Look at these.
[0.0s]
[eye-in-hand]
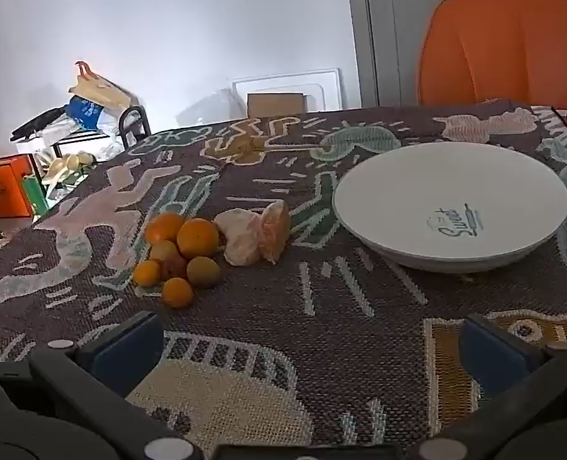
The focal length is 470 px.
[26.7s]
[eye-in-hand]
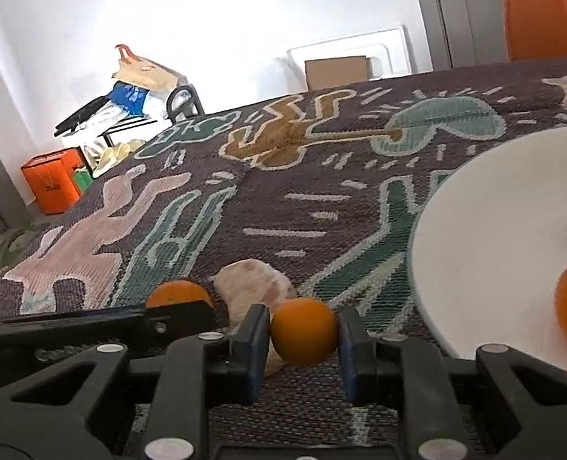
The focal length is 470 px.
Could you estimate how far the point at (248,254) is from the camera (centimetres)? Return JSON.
{"answer_cm": 31.2}
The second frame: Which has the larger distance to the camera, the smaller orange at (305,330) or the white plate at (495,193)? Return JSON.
{"answer": "white plate"}
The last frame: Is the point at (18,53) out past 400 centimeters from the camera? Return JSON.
{"answer": false}
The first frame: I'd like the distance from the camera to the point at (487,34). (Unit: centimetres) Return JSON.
{"answer_cm": 82.6}
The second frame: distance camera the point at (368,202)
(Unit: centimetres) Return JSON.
{"answer_cm": 31.4}
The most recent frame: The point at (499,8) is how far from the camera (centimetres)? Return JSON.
{"answer_cm": 138.4}
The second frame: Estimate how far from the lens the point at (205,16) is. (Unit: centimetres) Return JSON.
{"answer_cm": 175.4}
